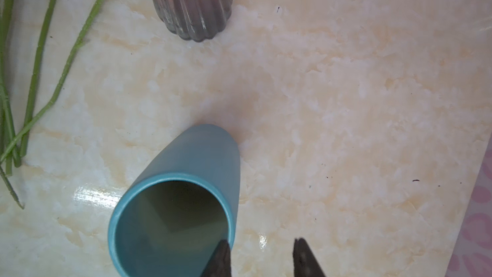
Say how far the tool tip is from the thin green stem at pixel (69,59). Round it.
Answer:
The thin green stem at pixel (69,59) is located 36cm from the end effector's fingertips.
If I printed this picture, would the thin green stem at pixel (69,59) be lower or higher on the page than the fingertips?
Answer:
The thin green stem at pixel (69,59) is higher in the picture.
